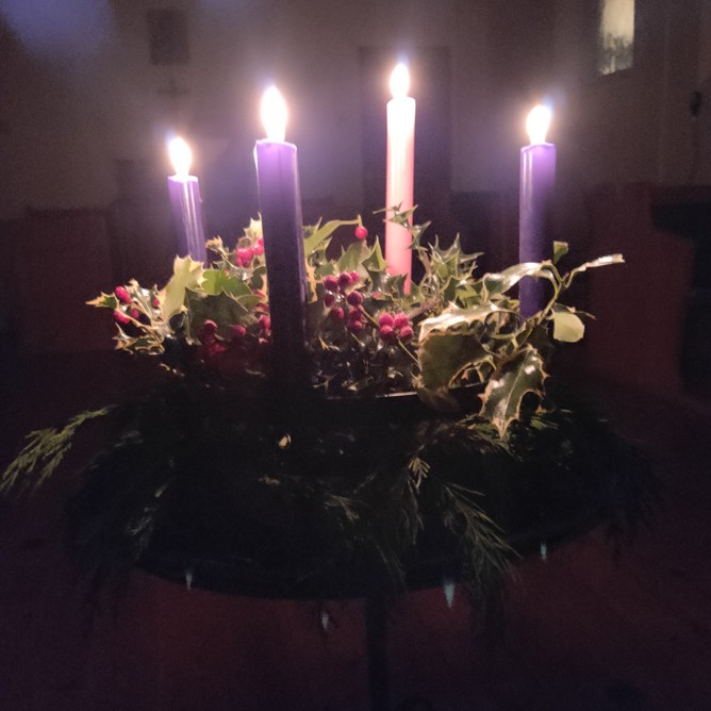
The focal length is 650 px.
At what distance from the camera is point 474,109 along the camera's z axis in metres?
4.70

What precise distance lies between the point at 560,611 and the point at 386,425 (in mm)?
905

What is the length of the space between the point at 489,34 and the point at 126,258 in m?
3.06

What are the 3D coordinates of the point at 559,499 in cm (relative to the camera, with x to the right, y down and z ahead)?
(14, 10, 45)

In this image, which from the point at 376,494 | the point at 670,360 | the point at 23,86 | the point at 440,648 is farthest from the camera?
the point at 23,86

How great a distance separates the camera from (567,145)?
4367 mm

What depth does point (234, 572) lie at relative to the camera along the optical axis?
0.41 metres

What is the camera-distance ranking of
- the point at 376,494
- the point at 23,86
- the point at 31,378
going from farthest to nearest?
the point at 23,86 → the point at 31,378 → the point at 376,494

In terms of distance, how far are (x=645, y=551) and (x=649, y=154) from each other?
3.07 m

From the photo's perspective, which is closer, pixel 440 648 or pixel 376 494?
pixel 376 494

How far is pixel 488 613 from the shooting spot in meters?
0.43

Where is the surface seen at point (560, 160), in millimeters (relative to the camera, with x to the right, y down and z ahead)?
(1341, -1278, 4266)

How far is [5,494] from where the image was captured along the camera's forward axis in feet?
1.82

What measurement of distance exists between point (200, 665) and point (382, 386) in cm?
83

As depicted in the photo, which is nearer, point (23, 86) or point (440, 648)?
point (440, 648)

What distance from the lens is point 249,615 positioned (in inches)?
47.9

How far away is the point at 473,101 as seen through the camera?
469cm

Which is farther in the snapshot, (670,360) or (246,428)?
(670,360)

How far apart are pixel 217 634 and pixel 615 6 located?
414cm

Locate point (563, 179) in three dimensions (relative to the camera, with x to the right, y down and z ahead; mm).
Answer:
(1015, -859, 3180)

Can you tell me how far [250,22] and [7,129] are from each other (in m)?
1.75

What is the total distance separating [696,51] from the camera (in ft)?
11.0

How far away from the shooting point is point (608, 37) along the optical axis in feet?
13.0
